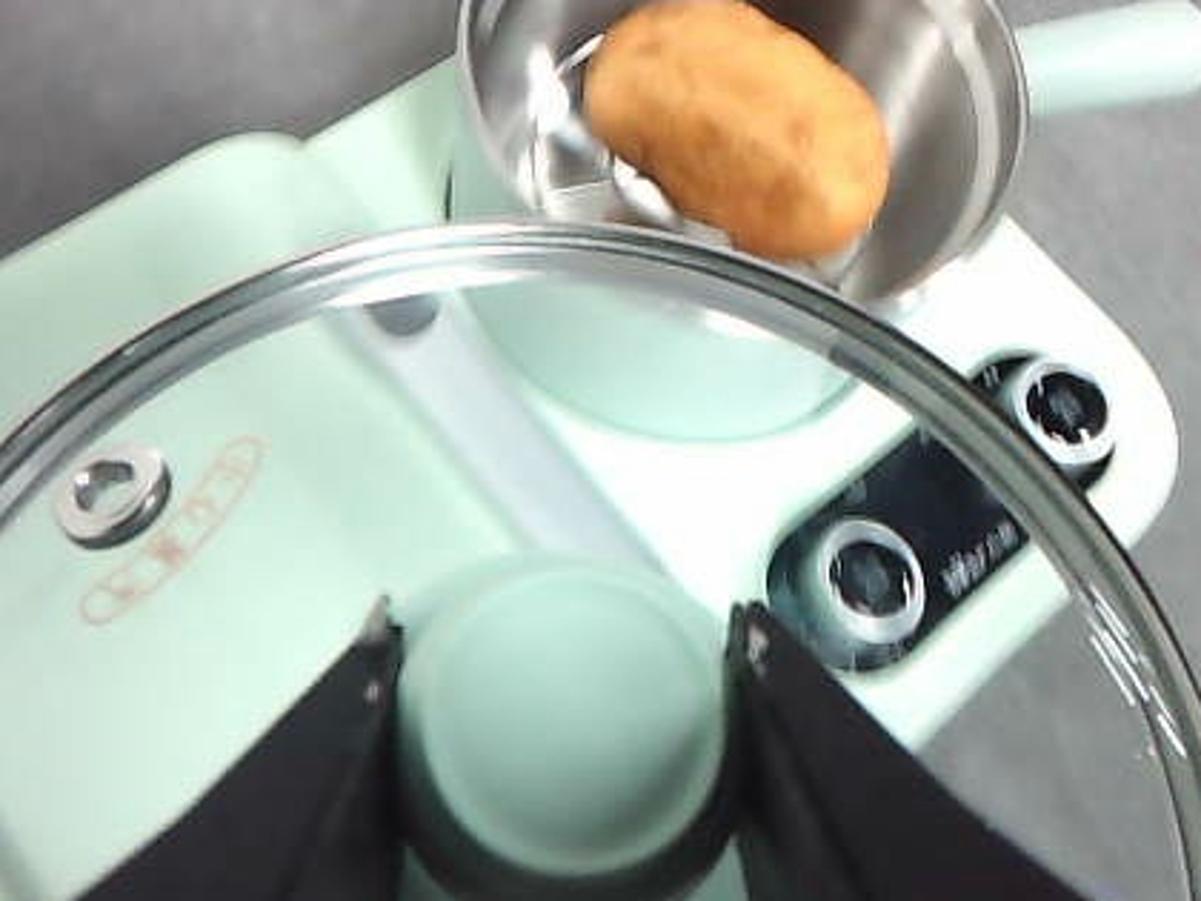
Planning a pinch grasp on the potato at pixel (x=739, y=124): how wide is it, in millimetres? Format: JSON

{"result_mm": 59}

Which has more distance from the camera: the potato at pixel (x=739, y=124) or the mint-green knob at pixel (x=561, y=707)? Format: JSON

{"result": "potato"}

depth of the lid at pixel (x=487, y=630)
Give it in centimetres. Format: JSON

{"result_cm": 10.8}

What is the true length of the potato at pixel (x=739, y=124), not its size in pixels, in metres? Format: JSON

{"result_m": 0.093}

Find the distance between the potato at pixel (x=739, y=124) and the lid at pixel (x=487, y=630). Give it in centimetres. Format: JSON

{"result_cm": 26.2}

